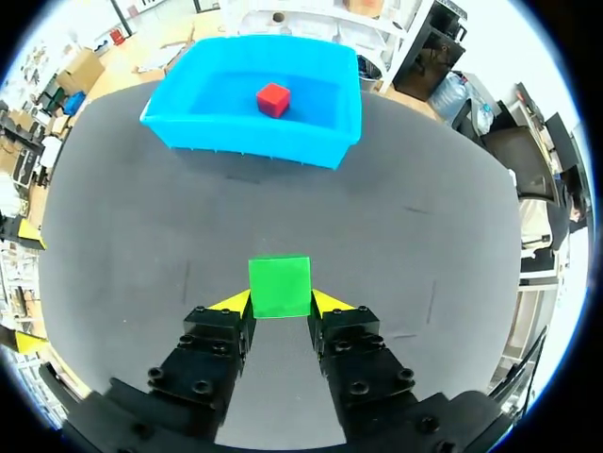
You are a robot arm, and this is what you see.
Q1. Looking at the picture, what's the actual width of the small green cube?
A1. 0.033 m

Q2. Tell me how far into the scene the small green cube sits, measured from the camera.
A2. 0.103 m

